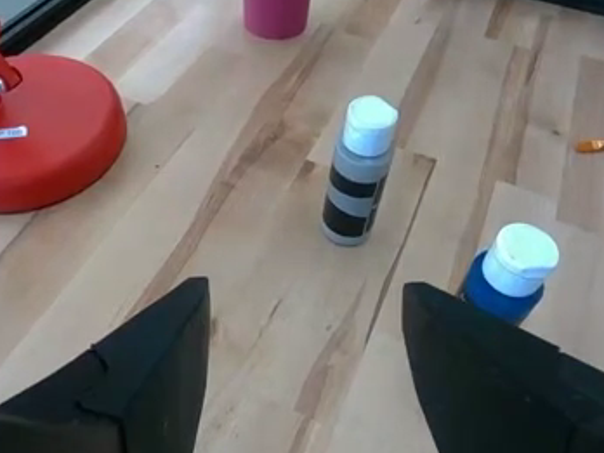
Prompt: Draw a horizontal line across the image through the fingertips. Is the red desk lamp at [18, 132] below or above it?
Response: Above.

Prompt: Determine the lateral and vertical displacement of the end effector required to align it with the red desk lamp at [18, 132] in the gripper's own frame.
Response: 17.4 cm left, 2.9 cm down.

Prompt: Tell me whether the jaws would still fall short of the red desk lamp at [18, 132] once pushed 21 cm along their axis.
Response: Yep.

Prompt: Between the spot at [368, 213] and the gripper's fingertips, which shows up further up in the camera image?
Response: The spot at [368, 213].

